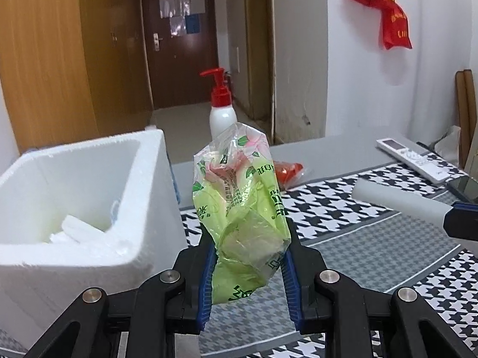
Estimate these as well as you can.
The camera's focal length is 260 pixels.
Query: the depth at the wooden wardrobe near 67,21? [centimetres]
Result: 94.9
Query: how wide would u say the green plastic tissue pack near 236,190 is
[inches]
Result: 1.4
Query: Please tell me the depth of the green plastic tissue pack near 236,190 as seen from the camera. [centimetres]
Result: 11.4
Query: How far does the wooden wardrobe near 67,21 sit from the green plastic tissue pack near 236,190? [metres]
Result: 1.417
